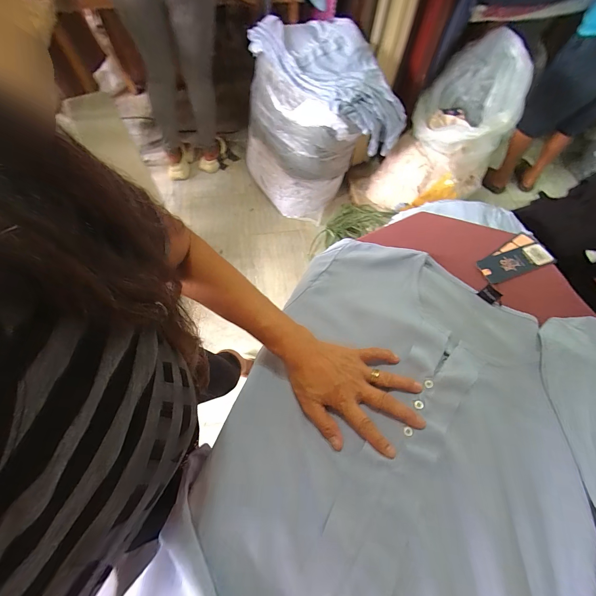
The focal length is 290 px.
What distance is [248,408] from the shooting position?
375 millimetres

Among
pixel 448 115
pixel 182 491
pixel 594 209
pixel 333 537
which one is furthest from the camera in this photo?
pixel 448 115

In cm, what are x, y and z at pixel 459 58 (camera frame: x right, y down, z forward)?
(72.4, -107.2, 130.5)

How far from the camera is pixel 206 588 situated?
10.99 inches

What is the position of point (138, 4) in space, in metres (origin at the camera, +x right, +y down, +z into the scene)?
(-0.555, -1.020, 1.013)

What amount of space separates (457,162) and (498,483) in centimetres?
129.5

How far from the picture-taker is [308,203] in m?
1.53

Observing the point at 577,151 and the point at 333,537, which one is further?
the point at 577,151

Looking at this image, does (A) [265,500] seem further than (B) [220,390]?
No

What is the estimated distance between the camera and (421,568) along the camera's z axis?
0.932 feet

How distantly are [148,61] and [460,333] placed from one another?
163.0 centimetres

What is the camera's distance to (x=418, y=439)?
345 mm

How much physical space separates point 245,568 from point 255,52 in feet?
4.85

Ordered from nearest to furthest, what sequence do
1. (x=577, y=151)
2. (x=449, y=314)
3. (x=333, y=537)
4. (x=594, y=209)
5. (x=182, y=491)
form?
(x=333, y=537)
(x=182, y=491)
(x=449, y=314)
(x=594, y=209)
(x=577, y=151)

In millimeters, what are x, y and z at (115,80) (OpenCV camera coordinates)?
(-1264, -1512, 2026)

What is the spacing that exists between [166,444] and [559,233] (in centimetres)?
97.4

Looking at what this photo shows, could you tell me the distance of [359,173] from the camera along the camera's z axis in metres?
1.74

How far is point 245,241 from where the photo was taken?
152.7 cm

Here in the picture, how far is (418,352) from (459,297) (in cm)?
11.7

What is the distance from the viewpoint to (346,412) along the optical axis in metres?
0.35

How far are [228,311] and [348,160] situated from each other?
1.35m

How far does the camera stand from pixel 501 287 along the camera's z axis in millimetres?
446

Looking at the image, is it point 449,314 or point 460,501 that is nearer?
point 460,501
